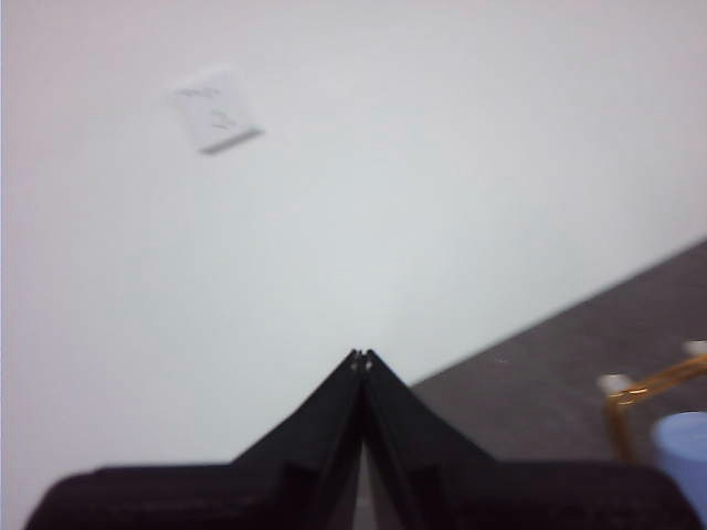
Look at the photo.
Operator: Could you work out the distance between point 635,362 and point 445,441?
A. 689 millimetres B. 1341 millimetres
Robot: A
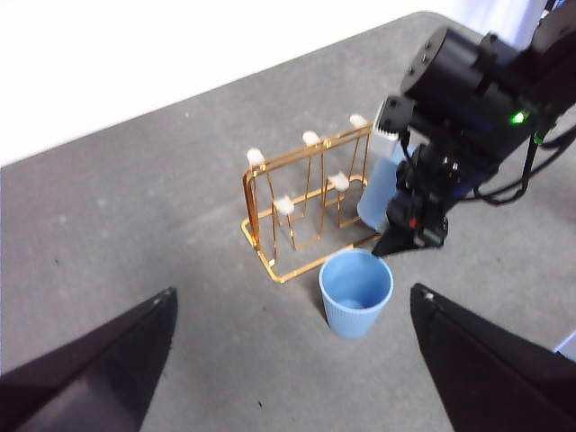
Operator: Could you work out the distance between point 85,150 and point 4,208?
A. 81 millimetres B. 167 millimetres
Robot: B
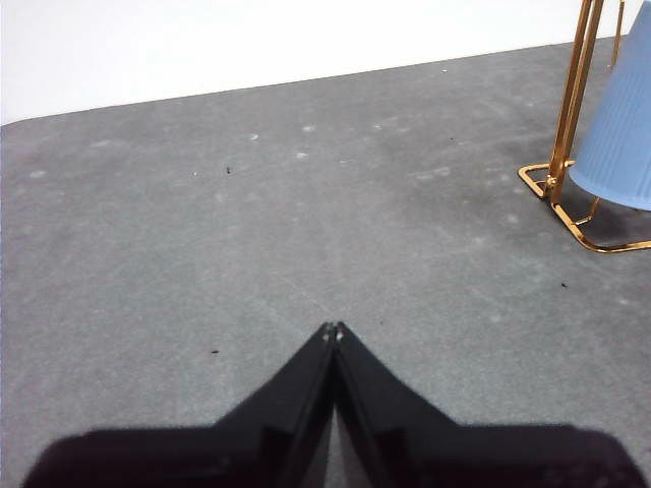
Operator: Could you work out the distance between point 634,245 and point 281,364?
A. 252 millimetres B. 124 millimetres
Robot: A
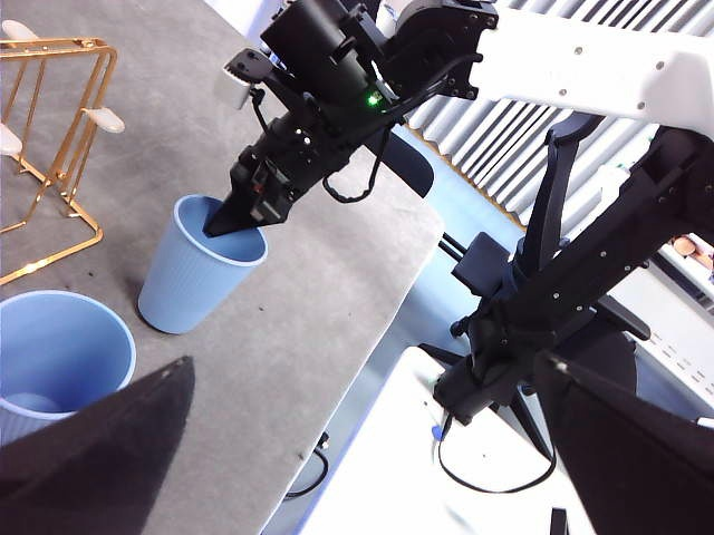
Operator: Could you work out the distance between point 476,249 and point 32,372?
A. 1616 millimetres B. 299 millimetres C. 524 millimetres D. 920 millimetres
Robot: A
